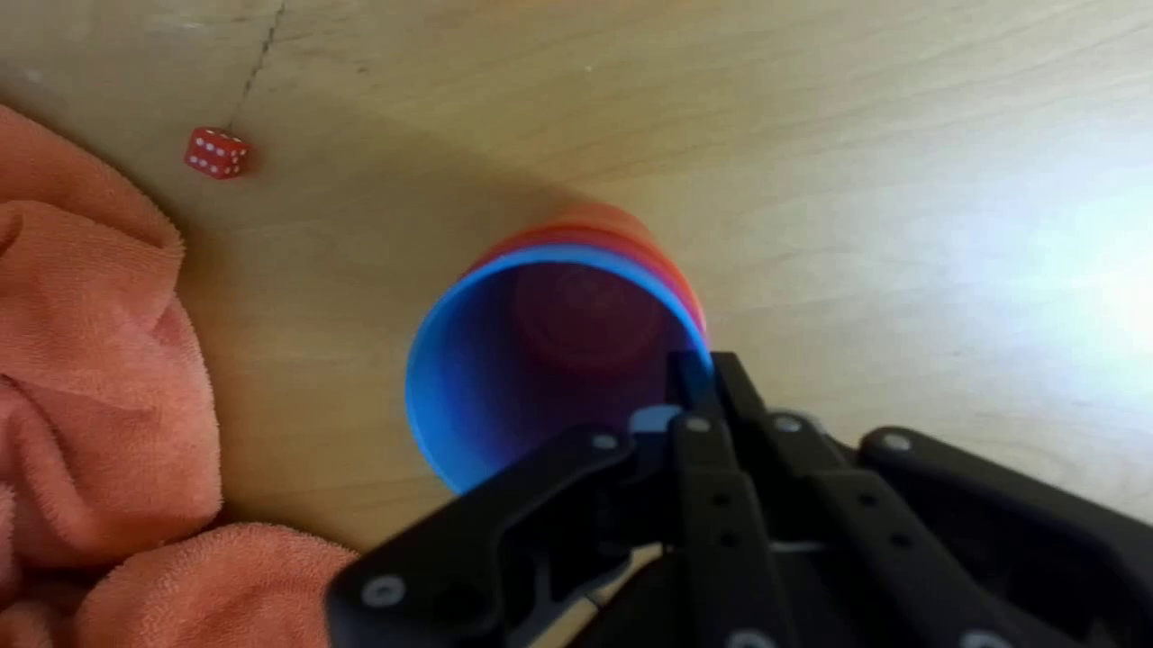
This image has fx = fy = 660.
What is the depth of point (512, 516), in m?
0.098
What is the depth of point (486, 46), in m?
0.255
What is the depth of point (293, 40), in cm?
25.5
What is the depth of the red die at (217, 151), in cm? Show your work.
True size: about 1.8 cm
Endpoints: (206, 174), (227, 133)
Size in pixels = sqrt((227 - 206)^2 + (174 - 133)^2) = 46 px
Distance from the camera = focal length * true size / size in pixels = 660 * 1.8 / 46 = 25.8 cm
